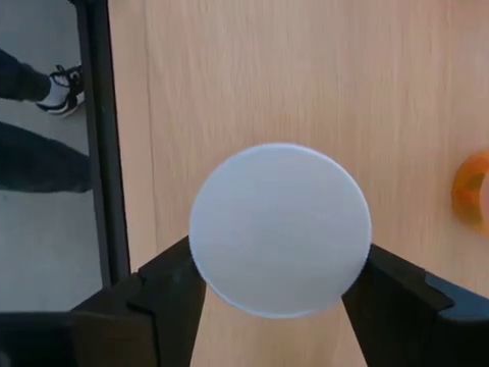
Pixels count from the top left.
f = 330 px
Hand cam up/down from the gripper's centerline for the white-capped bottle seen at <281, 229>: Up.
the white-capped bottle seen at <281, 229> range from camera: 7.9 centimetres.
